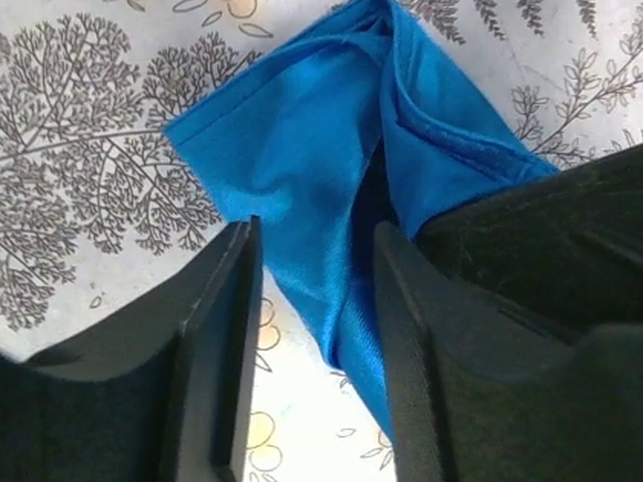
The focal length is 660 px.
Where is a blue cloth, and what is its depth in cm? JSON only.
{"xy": [349, 138], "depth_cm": 16.3}
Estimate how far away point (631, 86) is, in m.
0.208
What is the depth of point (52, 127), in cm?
18.0
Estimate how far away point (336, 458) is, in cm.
20.3
